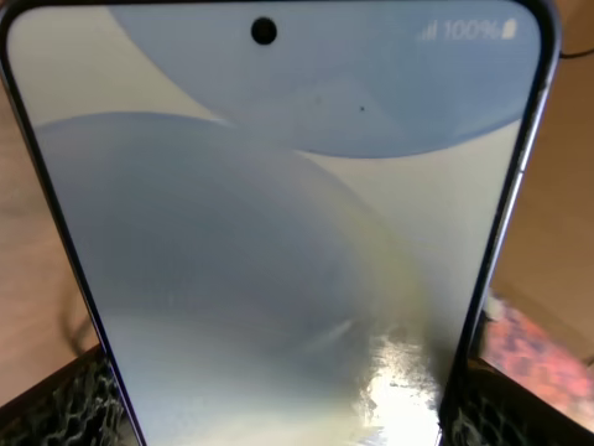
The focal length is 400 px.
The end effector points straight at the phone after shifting 0.1 cm to the left and 5.6 cm up.
